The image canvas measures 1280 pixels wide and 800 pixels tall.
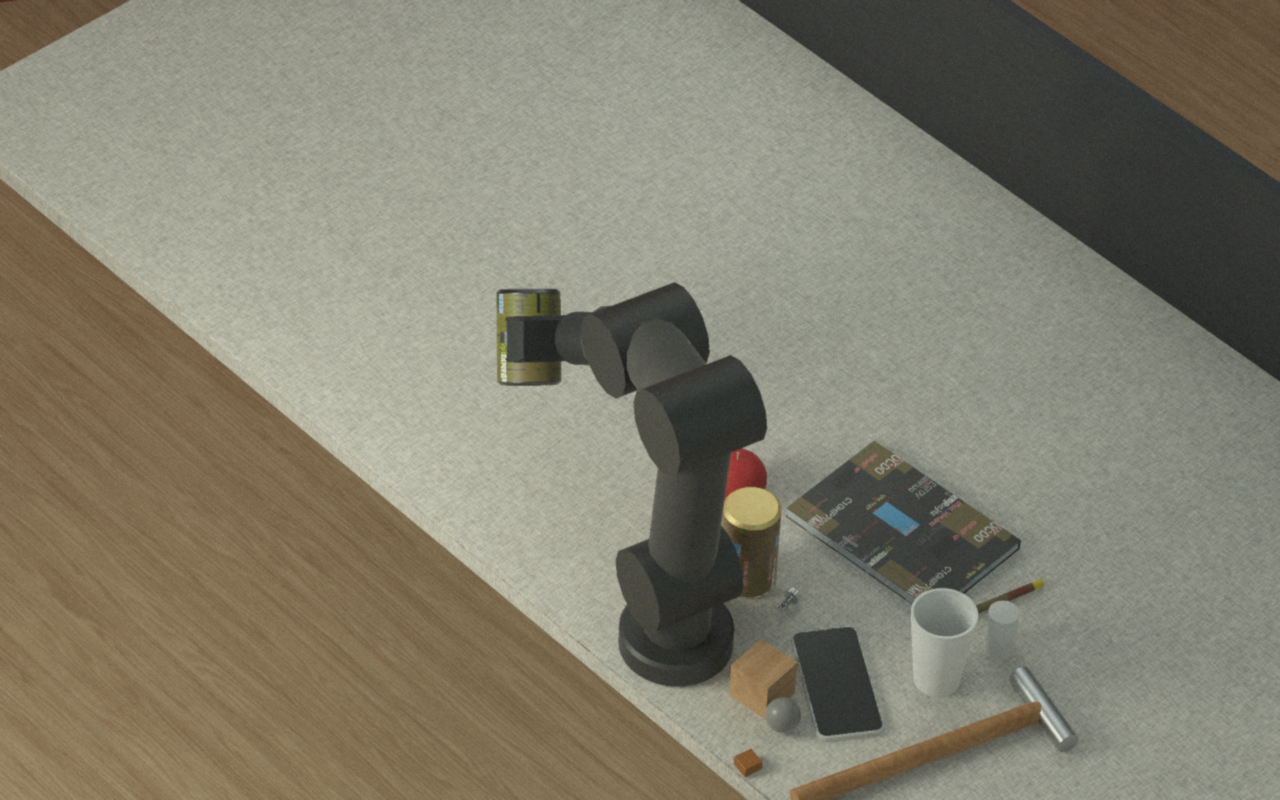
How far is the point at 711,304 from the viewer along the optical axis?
17.878ft

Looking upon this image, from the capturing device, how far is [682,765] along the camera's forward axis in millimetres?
6119

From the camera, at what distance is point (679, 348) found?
4.834 meters

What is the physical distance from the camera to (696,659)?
196.85 inches

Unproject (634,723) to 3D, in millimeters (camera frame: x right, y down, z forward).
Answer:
(-8, 445, 6169)

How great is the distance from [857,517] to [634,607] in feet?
1.126

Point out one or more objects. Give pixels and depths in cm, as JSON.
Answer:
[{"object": "book", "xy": [902, 526], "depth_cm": 517.9}, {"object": "bolt", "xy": [789, 598], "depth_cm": 509.8}]

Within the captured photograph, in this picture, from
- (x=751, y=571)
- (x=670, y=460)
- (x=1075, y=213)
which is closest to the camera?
(x=670, y=460)

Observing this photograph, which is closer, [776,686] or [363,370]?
[776,686]

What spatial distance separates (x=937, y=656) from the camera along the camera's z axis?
16.267 feet

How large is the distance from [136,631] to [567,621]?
1.335m

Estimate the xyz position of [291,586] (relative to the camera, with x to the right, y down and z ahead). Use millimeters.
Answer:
(-492, 263, 6328)

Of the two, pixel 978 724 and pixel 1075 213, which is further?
pixel 1075 213

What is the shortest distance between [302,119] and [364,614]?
91.2 centimetres

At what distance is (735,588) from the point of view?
16.274 feet

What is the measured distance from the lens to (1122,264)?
216.75 inches

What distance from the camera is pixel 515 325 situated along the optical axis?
5021 millimetres

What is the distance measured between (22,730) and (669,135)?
1270 mm
